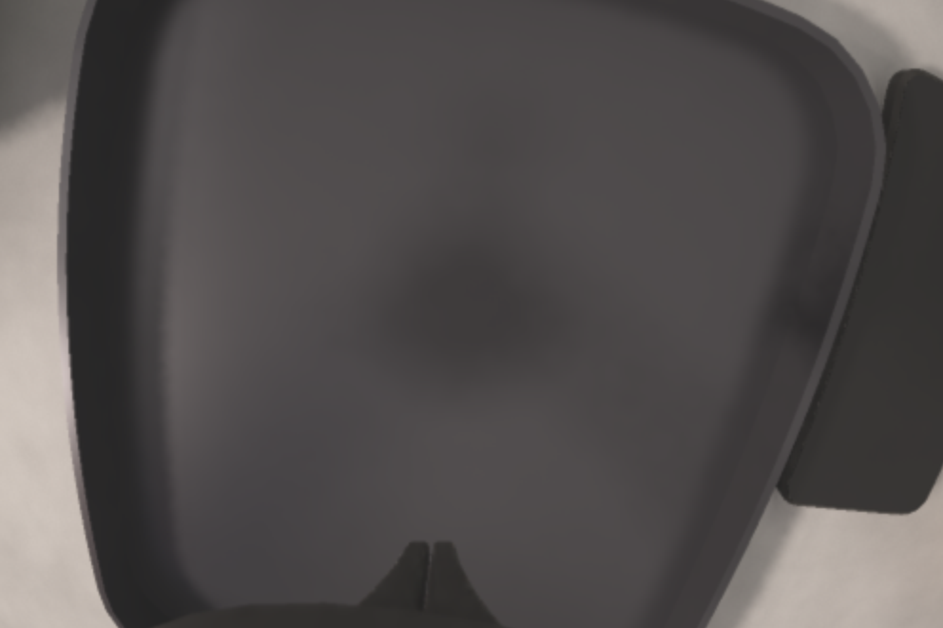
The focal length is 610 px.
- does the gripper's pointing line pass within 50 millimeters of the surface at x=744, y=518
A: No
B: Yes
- A
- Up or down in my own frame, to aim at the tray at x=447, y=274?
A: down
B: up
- B
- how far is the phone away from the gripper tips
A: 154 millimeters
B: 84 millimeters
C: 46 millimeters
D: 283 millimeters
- A
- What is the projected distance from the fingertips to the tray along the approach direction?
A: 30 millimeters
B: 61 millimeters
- B
